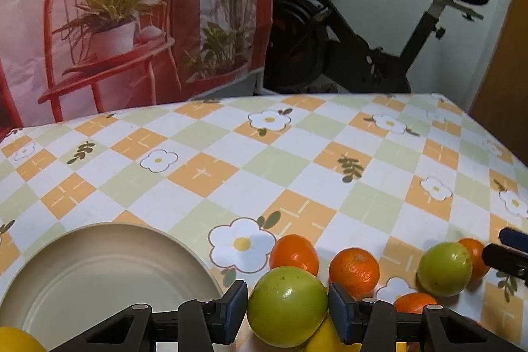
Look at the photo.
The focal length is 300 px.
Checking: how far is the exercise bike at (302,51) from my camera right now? 47.1 in from the camera.
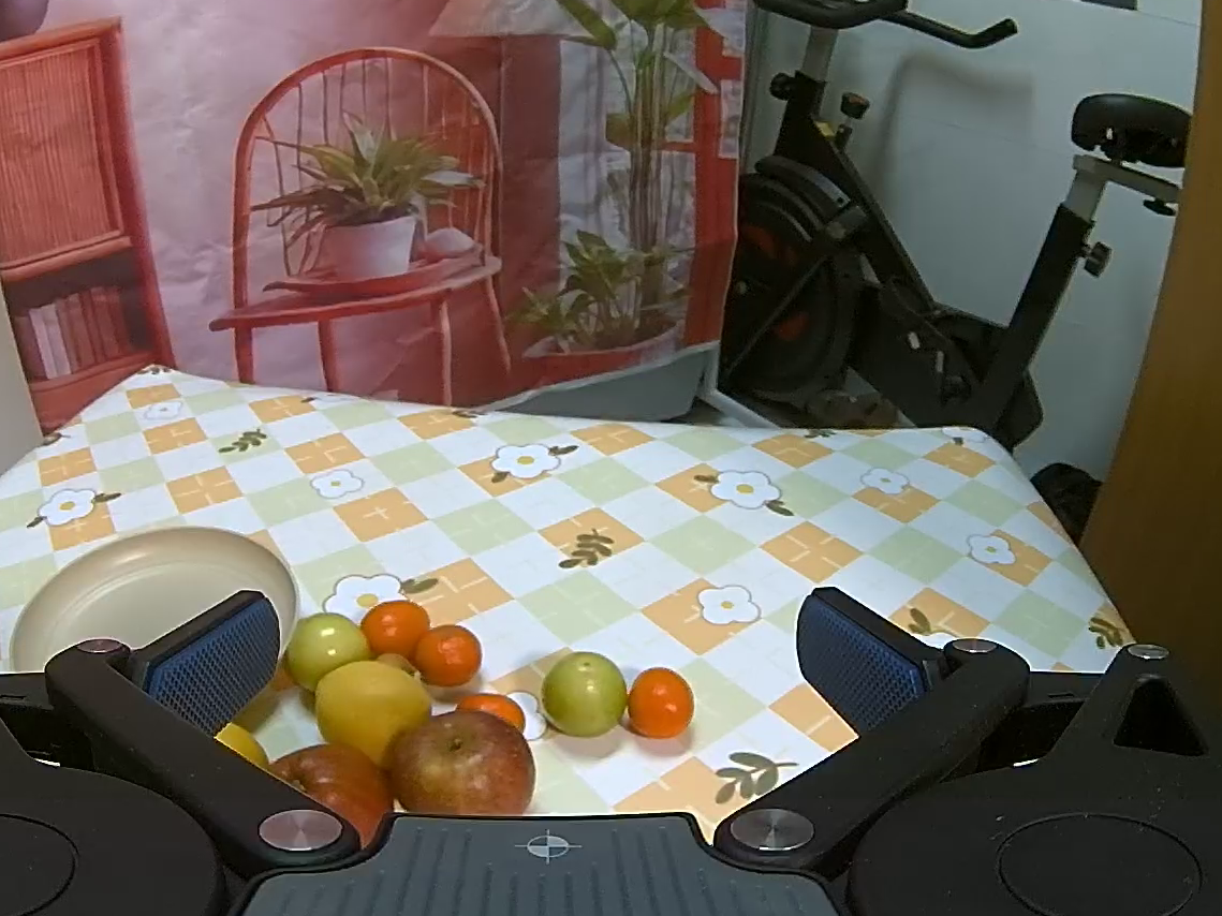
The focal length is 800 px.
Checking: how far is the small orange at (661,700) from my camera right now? 15.6 in from the camera.
